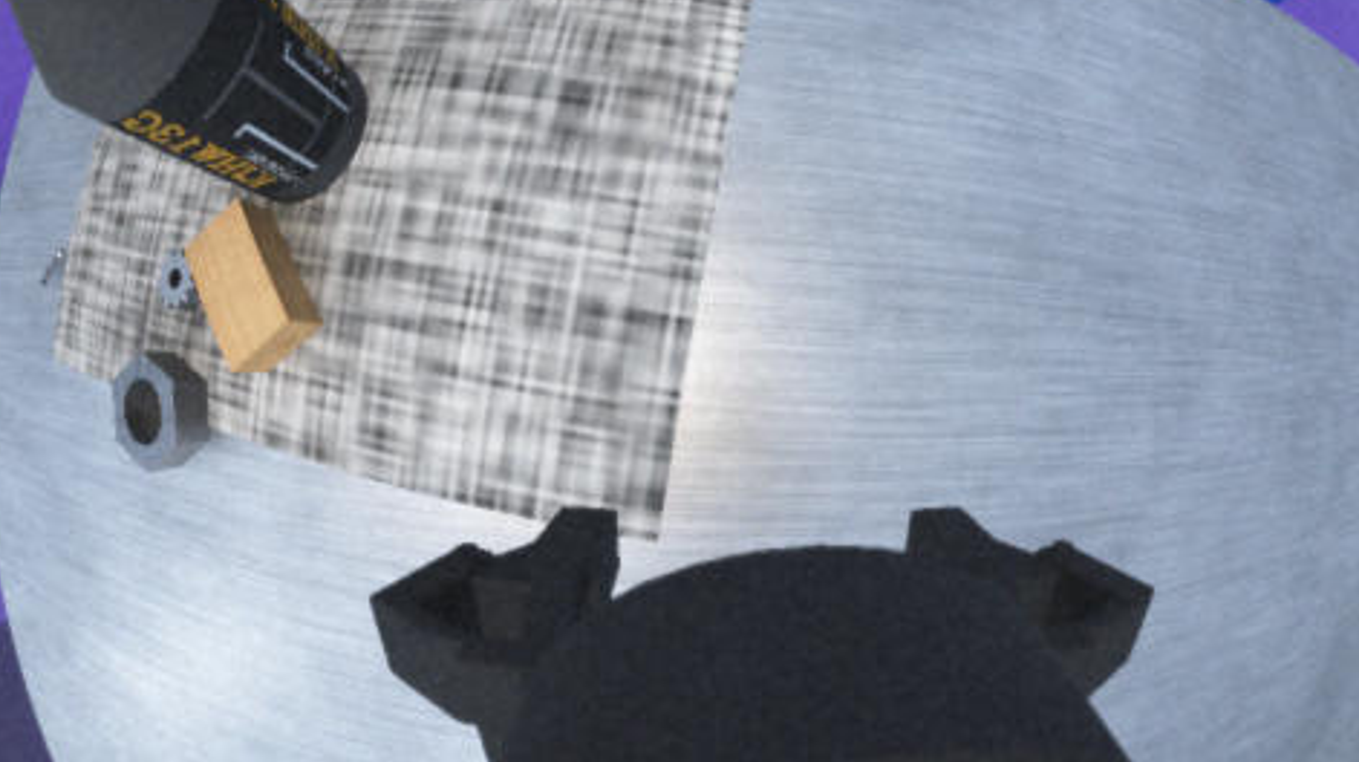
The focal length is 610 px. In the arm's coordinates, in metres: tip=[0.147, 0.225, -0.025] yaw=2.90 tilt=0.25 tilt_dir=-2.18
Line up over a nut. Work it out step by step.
Nut: at (145, 411)
Going straight down, the gripper lands at: (729, 481)
Gap right in the picture ~ -0.225 m
Gap up in the picture ~ 0.009 m
Picture right, in the arm's axes = (cos(yaw), sin(yaw)) = (cos(2.90), sin(2.90)) = (-0.971, 0.239)
Picture up, in the arm's axes = (-sin(yaw), cos(yaw)) = (-0.239, -0.971)
Move = gap right * picture right + gap up * picture up = -0.225 * (-0.971, 0.239) + 0.009 * (-0.239, -0.971) = (0.216, -0.063) m
Goal = tip + move = (0.147, 0.225) + (0.216, -0.063) = (0.363, 0.162) m
Length of the move = sqrt(0.216**2 + (-0.063)**2) = 0.225 m
Lined up before moving (within 0.02 m)? 0.225 >= 0.02, so no
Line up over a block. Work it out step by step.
Block: at (252, 287)
Going straight down, the gripper lands at: (729, 481)
Gap right in the picture ~ -0.155 m
Gap up in the picture ~ 0.055 m
Picture right, in the arm's axes = (cos(yaw), sin(yaw)) = (cos(2.90), sin(2.90)) = (-0.971, 0.239)
Picture up, in the arm's axes = (-sin(yaw), cos(yaw)) = (-0.239, -0.971)
Move = gap right * picture right + gap up * picture up = -0.155 * (-0.971, 0.239) + 0.055 * (-0.239, -0.971) = (0.137, -0.090) m
Goal = tip + move = (0.147, 0.225) + (0.137, -0.090) = (0.284, 0.135) m
Length of the move = sqrt(0.137**2 + (-0.090)**2) = 0.164 m
Lined up before moving (within 0.02 m)? 0.164 >= 0.02, so no
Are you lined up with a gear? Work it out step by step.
Gear: at (177, 287)
Going straight down, the gripper lands at: (729, 481)
Gap right in the picture ~ -0.208 m
Gap up in the picture ~ 0.057 m
Picture right, in the arm's axes = (cos(yaw), sin(yaw)) = (cos(2.90), sin(2.90)) = (-0.971, 0.239)
Picture up, in the arm's axes = (-sin(yaw), cos(yaw)) = (-0.239, -0.971)
Move = gap right * picture right + gap up * picture up = -0.208 * (-0.971, 0.239) + 0.057 * (-0.239, -0.971) = (0.188, -0.105) m
Goal = tip + move = (0.147, 0.225) + (0.188, -0.105) = (0.335, 0.120) m
Length of the move = sqrt(0.188**2 + (-0.105)**2) = 0.215 m
Lined up (within 0.02 m)? 0.215 >= 0.02, so no
